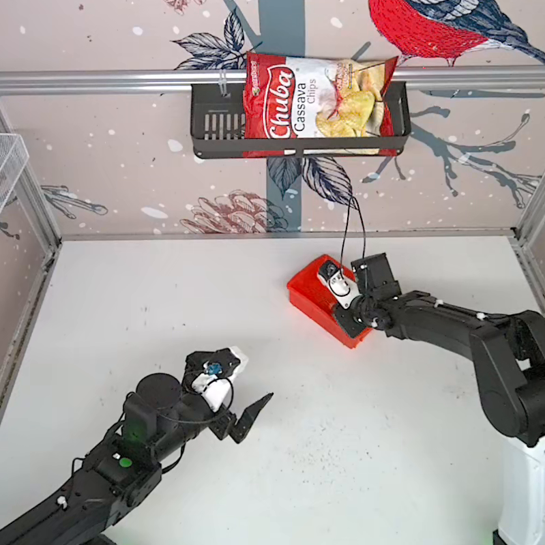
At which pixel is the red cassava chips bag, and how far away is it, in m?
(288, 96), 0.889 m
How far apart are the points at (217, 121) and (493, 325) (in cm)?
62.8
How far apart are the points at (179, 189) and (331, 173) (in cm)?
35.9
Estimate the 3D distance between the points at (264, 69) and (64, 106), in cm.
42.7
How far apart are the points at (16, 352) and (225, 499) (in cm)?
57.2
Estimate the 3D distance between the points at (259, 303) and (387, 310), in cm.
37.9
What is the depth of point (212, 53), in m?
0.944
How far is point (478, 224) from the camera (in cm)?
126.6
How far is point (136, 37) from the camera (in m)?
0.911
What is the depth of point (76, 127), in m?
1.055
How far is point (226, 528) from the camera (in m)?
0.813
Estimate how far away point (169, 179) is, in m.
1.169
